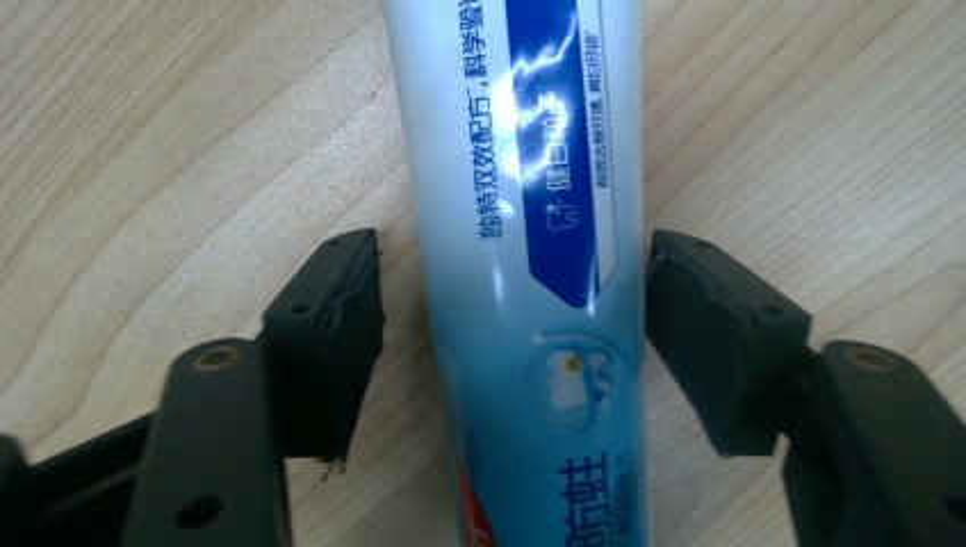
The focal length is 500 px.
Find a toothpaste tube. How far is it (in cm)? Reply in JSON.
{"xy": [518, 69], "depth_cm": 7.4}
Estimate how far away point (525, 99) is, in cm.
7.4
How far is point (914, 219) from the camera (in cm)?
10.8
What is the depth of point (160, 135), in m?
0.103
